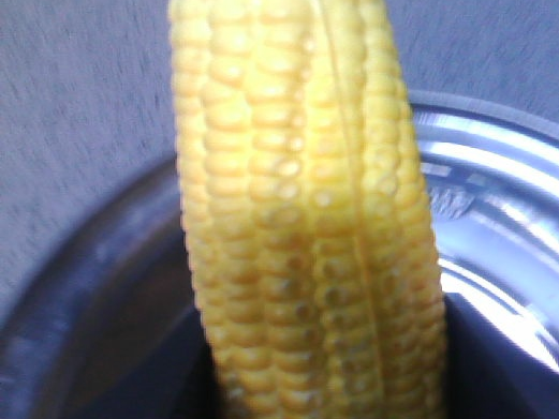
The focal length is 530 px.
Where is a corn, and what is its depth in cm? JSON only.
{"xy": [306, 204], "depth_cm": 8.8}
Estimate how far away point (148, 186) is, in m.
0.165
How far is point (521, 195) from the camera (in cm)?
18.3
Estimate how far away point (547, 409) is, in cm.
7.2
